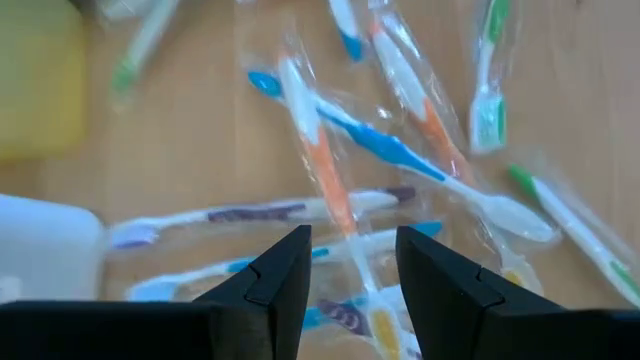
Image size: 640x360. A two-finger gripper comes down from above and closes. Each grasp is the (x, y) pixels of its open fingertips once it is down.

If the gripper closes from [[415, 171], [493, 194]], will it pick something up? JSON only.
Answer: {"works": false, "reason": "too_narrow"}

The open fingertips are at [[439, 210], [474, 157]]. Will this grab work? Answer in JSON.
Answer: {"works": true}

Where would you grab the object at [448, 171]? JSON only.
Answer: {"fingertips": [[415, 199], [454, 142]]}

